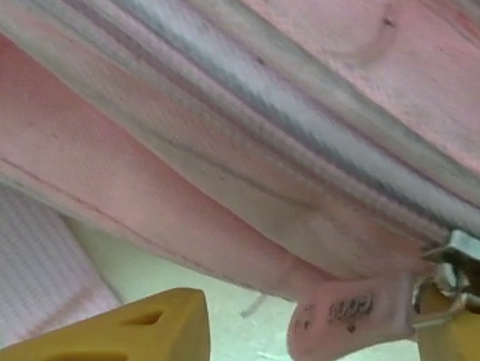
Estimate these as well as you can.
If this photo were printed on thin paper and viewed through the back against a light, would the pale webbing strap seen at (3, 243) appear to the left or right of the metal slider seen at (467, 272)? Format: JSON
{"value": "right"}
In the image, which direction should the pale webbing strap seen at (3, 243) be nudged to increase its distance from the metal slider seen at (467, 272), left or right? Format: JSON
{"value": "left"}
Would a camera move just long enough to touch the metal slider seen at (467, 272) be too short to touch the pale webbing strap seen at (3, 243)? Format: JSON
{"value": "yes"}
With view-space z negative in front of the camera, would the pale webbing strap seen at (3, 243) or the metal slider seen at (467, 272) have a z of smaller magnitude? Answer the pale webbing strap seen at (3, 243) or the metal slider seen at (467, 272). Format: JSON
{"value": "the metal slider"}
